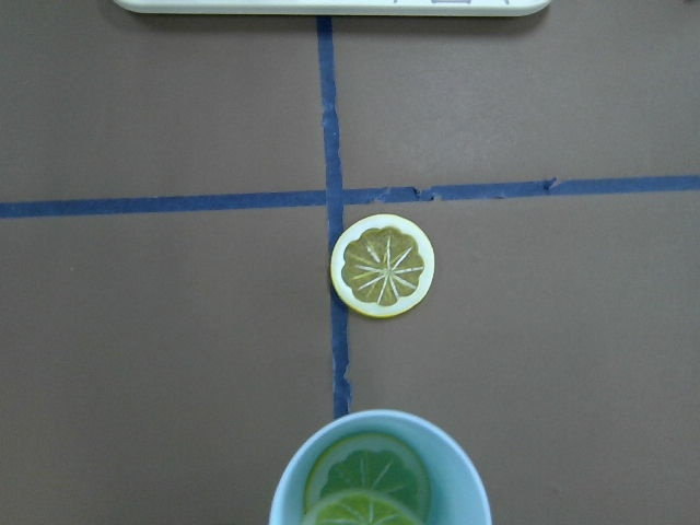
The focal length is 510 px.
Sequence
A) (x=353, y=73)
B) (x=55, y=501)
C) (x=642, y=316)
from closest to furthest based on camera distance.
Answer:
(x=55, y=501)
(x=642, y=316)
(x=353, y=73)

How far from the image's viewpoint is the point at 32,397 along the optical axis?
0.865 ft

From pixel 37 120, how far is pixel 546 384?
33.5 cm

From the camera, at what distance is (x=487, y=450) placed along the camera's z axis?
260 mm

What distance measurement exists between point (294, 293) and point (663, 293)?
0.21 m

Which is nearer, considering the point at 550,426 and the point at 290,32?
the point at 550,426

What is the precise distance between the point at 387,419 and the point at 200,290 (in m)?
0.14

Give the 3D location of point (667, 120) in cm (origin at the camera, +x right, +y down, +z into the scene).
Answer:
(20.0, -8.8, 31.8)

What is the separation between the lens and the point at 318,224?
29.4cm

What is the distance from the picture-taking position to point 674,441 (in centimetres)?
26.4

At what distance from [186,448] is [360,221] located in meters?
0.15

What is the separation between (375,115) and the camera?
1.034 ft

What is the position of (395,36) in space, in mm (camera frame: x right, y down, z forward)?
(29, -147, 332)

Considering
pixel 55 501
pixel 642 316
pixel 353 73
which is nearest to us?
pixel 55 501

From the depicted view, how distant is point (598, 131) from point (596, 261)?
8.6 centimetres

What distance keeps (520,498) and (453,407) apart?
0.177 feet

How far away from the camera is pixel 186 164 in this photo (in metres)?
0.30

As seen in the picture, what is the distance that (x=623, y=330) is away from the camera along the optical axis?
28.0 centimetres

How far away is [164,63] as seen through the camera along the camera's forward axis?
0.32 metres

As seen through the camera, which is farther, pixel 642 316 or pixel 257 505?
pixel 642 316

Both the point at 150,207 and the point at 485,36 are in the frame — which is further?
the point at 485,36

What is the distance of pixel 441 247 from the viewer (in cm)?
29.1

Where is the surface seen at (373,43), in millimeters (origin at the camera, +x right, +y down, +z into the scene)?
(14, -142, 330)
